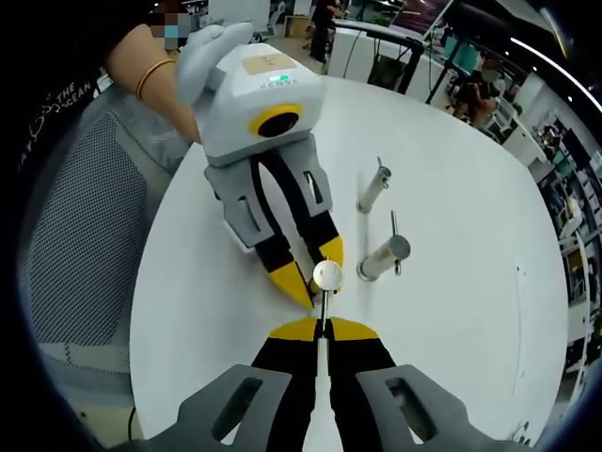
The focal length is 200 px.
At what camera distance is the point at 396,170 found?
262 mm

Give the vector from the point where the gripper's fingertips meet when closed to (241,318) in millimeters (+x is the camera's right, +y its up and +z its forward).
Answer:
(-68, -17, 32)

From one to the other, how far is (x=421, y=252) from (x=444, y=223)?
0.07 metres

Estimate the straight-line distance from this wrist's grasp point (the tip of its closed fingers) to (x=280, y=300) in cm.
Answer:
5.5

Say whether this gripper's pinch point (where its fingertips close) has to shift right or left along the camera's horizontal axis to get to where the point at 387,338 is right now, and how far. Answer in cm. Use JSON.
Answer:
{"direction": "right", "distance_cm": 6.7}

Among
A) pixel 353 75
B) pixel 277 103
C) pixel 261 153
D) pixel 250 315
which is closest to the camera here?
pixel 277 103

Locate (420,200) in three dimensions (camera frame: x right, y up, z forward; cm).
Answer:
(14.7, 4.1, 24.4)

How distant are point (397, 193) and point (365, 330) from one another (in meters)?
0.20

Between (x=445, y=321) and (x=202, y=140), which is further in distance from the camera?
(x=445, y=321)

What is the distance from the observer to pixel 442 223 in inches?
9.16

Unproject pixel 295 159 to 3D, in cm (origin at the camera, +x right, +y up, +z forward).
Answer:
(-1.3, 5.1, 13.9)

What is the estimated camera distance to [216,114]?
69 millimetres

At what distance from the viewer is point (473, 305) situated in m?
0.18

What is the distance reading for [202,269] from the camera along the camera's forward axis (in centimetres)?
17.1

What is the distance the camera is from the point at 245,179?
0.12m

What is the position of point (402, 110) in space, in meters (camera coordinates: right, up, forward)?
(0.202, 0.273, 0.364)

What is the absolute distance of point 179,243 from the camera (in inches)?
7.02

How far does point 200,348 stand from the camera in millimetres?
138

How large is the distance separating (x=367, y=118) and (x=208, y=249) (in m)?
0.34

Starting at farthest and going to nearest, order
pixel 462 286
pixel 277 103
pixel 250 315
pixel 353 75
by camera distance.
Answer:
pixel 353 75 > pixel 462 286 > pixel 250 315 > pixel 277 103

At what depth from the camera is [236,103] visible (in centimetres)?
6.4

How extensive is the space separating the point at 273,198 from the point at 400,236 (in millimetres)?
139

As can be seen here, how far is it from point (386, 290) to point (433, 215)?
0.430ft

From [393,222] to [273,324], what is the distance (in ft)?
0.43

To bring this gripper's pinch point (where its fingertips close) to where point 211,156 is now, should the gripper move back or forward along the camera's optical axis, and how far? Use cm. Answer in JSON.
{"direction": "back", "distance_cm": 2.6}

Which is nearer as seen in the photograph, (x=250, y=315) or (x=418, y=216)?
(x=250, y=315)

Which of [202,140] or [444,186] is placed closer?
[202,140]
